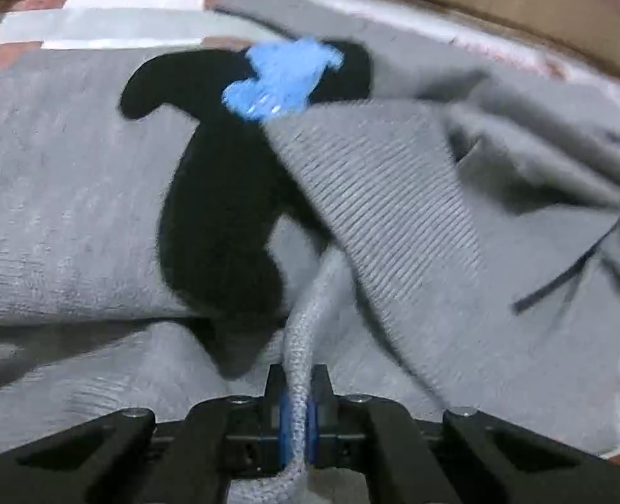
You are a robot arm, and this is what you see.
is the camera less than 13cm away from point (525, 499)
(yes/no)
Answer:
Yes.
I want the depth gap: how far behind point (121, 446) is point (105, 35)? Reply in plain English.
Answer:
In this image, point (105, 35) is behind point (121, 446) by roughly 25.2cm.
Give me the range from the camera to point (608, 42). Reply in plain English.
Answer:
Along the camera's viewing axis, point (608, 42) is 62.9cm out.
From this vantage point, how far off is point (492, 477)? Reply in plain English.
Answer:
Point (492, 477) sits 6.9cm from the camera.
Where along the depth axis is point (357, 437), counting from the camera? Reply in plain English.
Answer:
The photo places point (357, 437) at a depth of 9.6cm.
